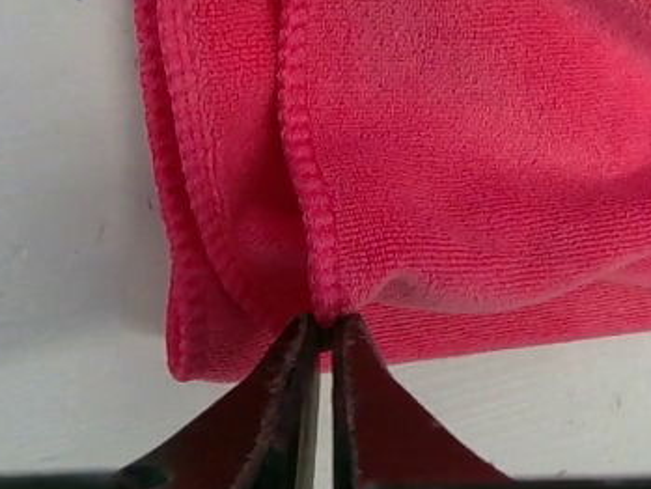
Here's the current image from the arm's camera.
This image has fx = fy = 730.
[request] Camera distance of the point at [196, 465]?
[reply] 7.7 cm
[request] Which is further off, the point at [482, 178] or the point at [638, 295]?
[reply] The point at [638, 295]
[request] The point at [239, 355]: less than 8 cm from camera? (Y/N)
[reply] N
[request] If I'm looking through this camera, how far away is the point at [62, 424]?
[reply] 17.5 cm
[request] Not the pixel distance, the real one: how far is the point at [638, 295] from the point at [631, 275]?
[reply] 1.3 cm
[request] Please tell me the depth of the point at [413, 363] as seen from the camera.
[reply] 20.0 cm
